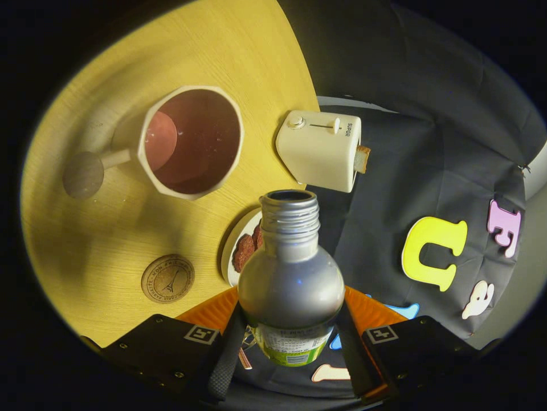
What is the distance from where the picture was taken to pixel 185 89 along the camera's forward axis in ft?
0.259

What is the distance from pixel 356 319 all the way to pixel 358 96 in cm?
102.5

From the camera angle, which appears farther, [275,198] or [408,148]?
[408,148]

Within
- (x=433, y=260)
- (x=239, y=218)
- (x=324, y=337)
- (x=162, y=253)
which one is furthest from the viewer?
(x=433, y=260)

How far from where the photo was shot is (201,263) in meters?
0.281

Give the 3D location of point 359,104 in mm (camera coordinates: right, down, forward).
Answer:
(442, -638, 788)

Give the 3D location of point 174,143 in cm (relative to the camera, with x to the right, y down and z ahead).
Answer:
(-11.2, -7.9, 17.6)

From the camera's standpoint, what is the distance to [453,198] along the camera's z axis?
0.499 metres

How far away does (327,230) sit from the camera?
2.082 feet

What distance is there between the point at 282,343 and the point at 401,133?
3.143 feet

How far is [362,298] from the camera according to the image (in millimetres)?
102

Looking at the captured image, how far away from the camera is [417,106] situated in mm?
564

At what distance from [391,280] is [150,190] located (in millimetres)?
713

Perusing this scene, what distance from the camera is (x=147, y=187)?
0.183 meters

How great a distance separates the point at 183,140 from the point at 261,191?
0.249 m

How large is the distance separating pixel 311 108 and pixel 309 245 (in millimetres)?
615

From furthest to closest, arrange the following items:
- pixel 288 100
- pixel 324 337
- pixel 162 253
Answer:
pixel 288 100 > pixel 162 253 > pixel 324 337

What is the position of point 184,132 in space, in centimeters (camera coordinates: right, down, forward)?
(-9.4, -8.7, 16.6)

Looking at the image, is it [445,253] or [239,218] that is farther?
[445,253]

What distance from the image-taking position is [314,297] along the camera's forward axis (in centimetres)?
8.4

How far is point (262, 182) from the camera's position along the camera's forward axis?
0.403m

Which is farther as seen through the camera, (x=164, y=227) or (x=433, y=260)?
(x=433, y=260)

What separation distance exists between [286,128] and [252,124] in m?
0.083
